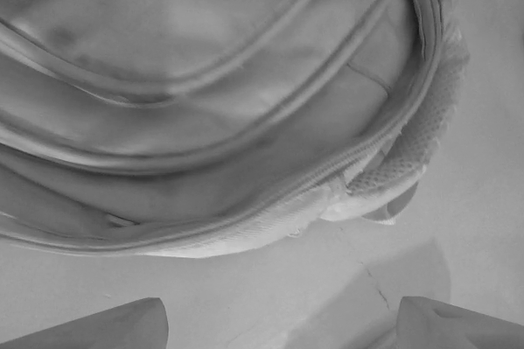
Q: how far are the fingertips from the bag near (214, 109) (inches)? 3.0
